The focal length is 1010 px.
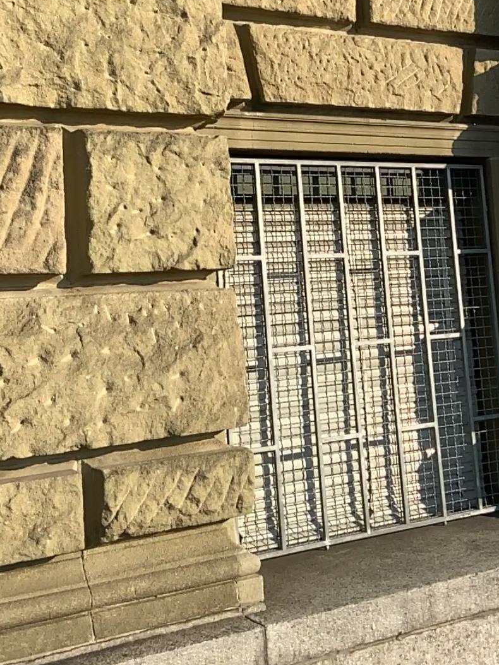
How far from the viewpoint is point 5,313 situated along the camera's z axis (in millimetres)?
2854

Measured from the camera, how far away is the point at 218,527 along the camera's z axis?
3.22 meters

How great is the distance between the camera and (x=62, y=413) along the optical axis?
295cm

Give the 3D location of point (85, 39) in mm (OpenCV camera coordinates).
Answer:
(-504, -895, 3028)

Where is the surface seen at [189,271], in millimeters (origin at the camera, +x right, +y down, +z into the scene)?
(-187, -192, 3162)

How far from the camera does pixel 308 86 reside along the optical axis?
3.88 metres

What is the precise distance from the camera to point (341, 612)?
3.22 m

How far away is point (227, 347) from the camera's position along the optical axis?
321 centimetres

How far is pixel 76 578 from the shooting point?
9.81 feet

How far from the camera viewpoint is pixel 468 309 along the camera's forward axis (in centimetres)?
450

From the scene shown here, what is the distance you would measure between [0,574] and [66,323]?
70 centimetres

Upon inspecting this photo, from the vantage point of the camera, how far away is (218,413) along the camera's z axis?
3.18 m

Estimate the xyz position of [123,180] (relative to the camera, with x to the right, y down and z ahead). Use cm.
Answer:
(-38, -46, 306)
